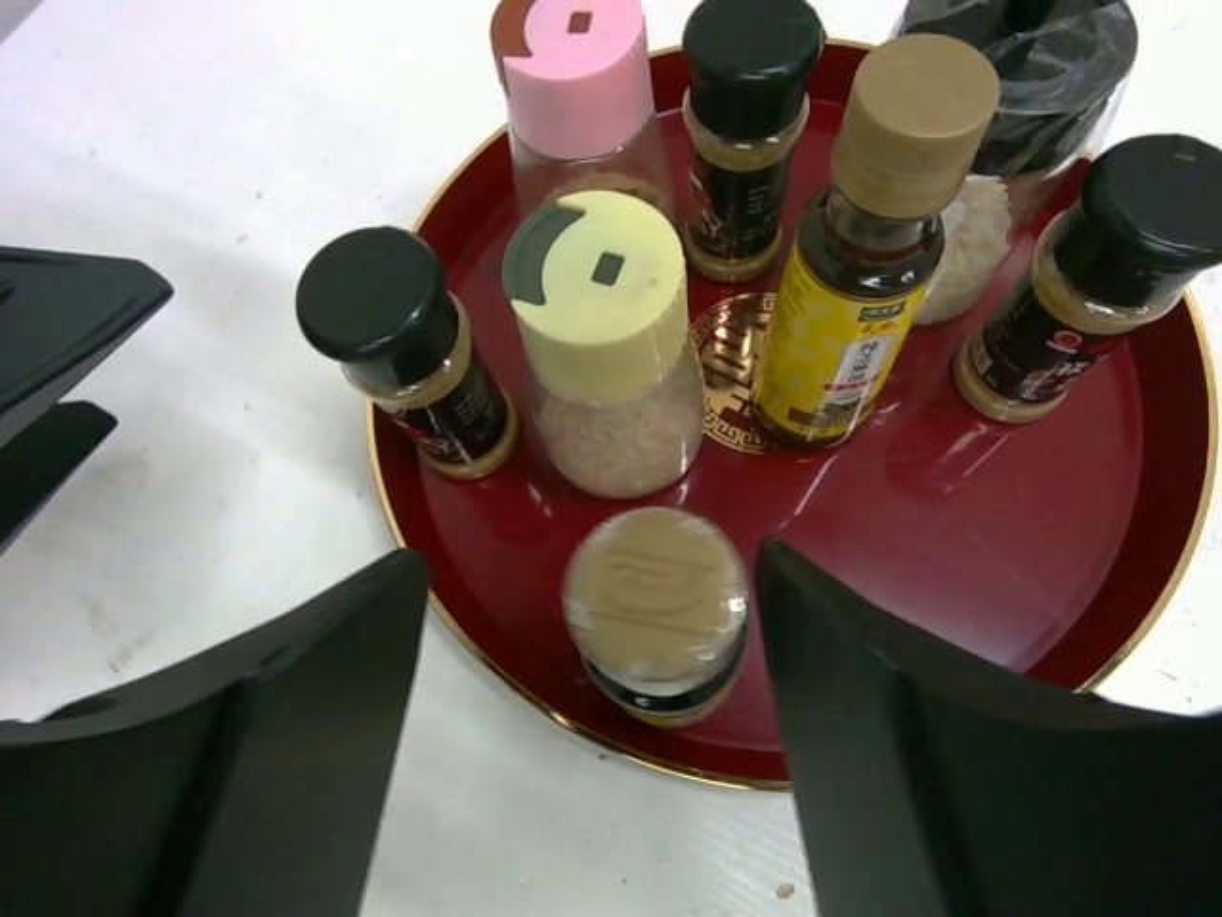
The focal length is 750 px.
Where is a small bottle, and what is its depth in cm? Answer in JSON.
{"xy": [379, 314], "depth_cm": 19.6}
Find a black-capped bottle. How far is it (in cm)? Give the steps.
Pixel: (1117, 258)
Opposite edges: (1048, 228), (1141, 325)
Span in the image = √((1141 - 1048)² + (325 - 228)²) = 134 px
Real span ≈ 3.7 cm
Depth = focal length · real span / span in the image = 750 · 3.7 / 134 = 20.7 cm
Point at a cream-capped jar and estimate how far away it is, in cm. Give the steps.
Pixel: (592, 272)
Opposite edges: (530, 362), (686, 327)
Span in the image = √((686 - 530)² + (362 - 327)²) = 160 px
Real span ≈ 4.3 cm
Depth = focal length · real span / span in the image = 750 · 4.3 / 160 = 20.2 cm
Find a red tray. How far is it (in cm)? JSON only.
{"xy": [1037, 543], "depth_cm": 26.3}
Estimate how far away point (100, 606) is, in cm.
28.8
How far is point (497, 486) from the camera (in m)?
0.287
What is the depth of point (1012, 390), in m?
0.262
